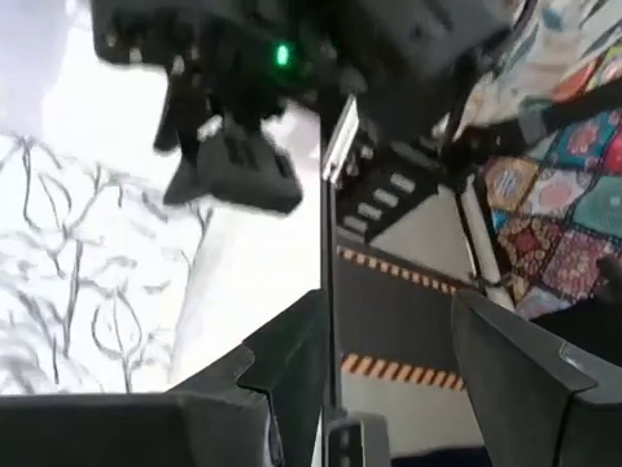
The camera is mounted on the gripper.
Operator: Pixel column 73, row 443 and pixel column 242, row 61: how much farther off is the second one? Reply in plain English.
Robot: 191 mm behind.
Operator: Is pixel column 468, row 270 or pixel column 57, row 321 the nearer one? Reply in plain English.
Robot: Pixel column 57, row 321 is closer.
Operator: does pixel column 441, row 232 exceed 980 mm in distance from the camera
True or false?
Robot: true
